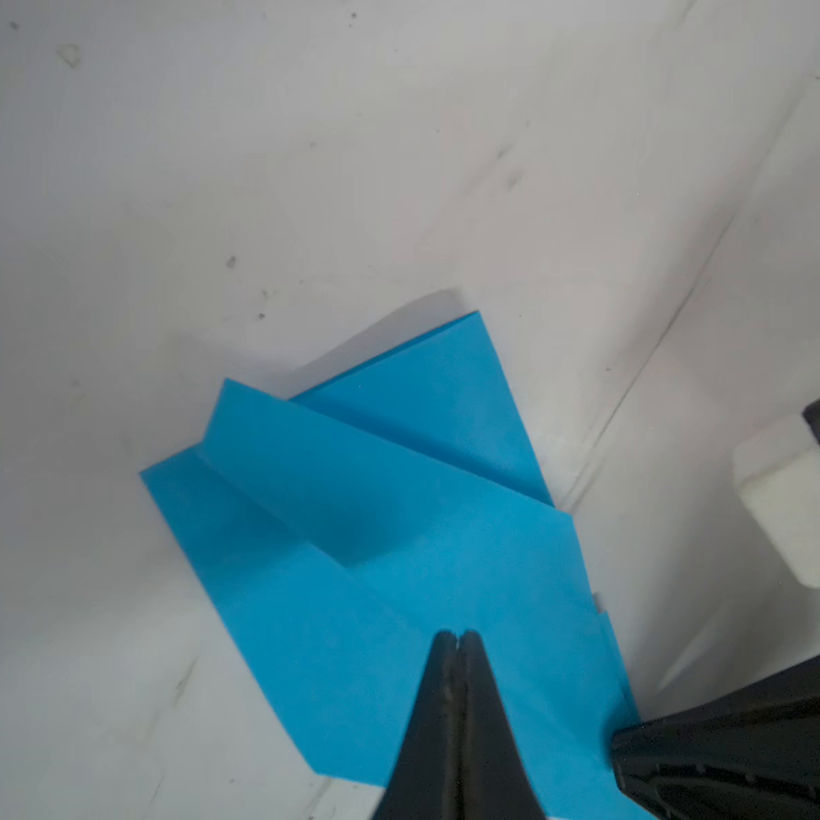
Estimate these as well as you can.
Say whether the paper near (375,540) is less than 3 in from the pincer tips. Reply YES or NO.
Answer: YES
